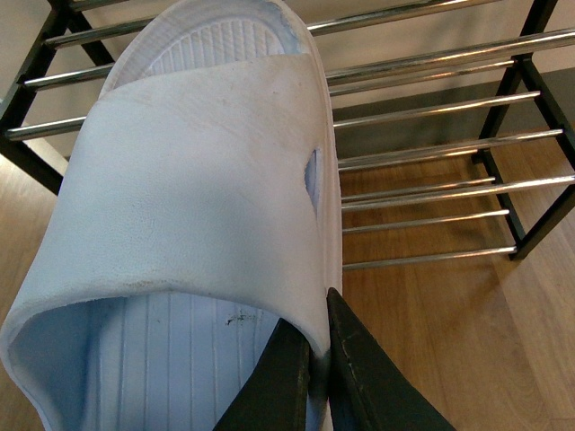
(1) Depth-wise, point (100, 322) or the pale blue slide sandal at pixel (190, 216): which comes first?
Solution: The pale blue slide sandal at pixel (190, 216)
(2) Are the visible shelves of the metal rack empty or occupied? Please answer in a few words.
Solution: They appear empty.
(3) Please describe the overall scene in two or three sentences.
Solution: A pale blue slide sandal with a wide strap is held close to the camera, with dark gripper fingers visible at the lower edge of the image. Behind it stands a rack made of shiny metal bars and a black frame. The rack rests on a brown, wood-look floor near a light-coloured wall.
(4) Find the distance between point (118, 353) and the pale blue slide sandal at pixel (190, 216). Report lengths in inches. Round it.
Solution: Roughly 3 inches
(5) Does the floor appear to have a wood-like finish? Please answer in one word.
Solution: Yes
